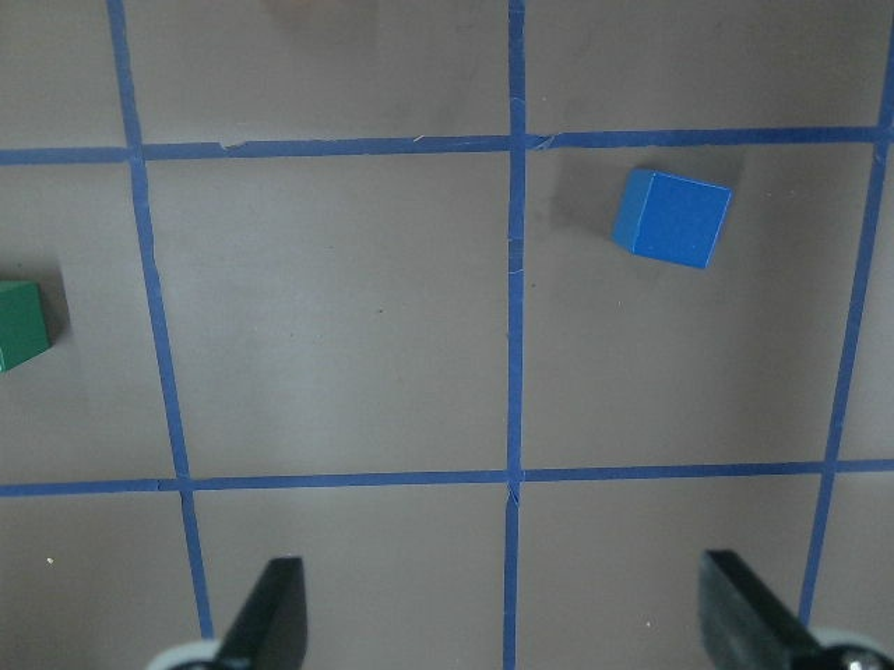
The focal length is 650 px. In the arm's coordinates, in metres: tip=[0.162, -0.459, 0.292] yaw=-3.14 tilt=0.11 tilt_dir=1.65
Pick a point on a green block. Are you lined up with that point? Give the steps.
Green block: at (23, 328)
Where the gripper would land: (463, 323)
Offset right in the picture ≈ -0.290 m
Offset up in the picture ≈ 0.009 m
Picture right, in the arm's axes = (cos(yaw), sin(yaw)) = (cos(-3.14), sin(-3.14)) = (-1.000, -0.002)
Picture up, in the arm's axes = (-sin(yaw), cos(yaw)) = (0.002, -1.000)
Move = offset right * picture right + offset up * picture up = -0.290 * (-1.000, -0.002) + 0.009 * (0.002, -1.000) = (0.290, -0.008) m
Target = tip + move = (0.162, -0.459) + (0.290, -0.008) = (0.452, -0.467) m
Distance to move = sqrt(0.290^2 + (-0.008)^2) = 0.290 m
Lined up (within 0.02 m)? 0.290 >= 0.02, so no
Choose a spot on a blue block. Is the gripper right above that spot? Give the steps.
Blue block: at (668, 219)
Where the gripper would land: (463, 323)
Offset right in the picture ≈ 0.120 m
Offset up in the picture ≈ 0.071 m
Picture right, in the arm's axes = (cos(yaw), sin(yaw)) = (cos(-3.14), sin(-3.14)) = (-1.000, -0.002)
Picture up, in the arm's axes = (-sin(yaw), cos(yaw)) = (0.002, -1.000)
Move = offset right * picture right + offset up * picture up = 0.120 * (-1.000, -0.002) + 0.071 * (0.002, -1.000) = (-0.120, -0.071) m
Target = tip + move = (0.162, -0.459) + (-0.120, -0.071) = (0.042, -0.530) m
Distance to move = sqrt((-0.120)^2 + (-0.071)^2) = 0.139 m
Lined up (within 0.02 m)? 0.139 >= 0.02, so no
